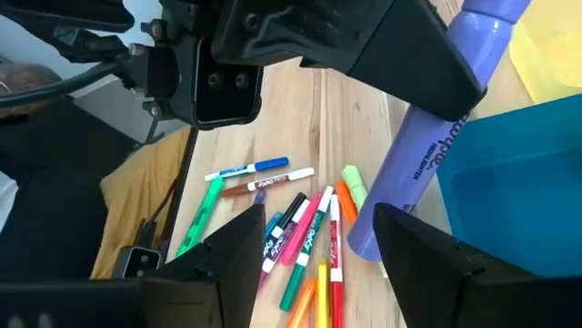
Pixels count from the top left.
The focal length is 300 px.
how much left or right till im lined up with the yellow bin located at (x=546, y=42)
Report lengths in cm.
24.4 to the right
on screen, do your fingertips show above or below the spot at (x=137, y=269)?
above
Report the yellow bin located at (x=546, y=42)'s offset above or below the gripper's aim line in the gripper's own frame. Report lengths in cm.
6.7 up
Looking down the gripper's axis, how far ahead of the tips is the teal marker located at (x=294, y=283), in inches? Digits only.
5.5
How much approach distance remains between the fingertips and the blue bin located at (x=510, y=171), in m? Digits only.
0.147
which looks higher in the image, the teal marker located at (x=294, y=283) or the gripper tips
the gripper tips
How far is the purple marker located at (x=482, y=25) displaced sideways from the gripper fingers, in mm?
39 to the right
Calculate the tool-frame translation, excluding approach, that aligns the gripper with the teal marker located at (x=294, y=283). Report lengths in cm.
1.2 to the left, 16.2 down
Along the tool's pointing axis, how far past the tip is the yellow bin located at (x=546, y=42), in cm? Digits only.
22.6
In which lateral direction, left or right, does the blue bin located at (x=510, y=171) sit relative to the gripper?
right
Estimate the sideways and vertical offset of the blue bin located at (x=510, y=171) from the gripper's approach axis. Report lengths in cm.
18.1 to the right, 4.2 down
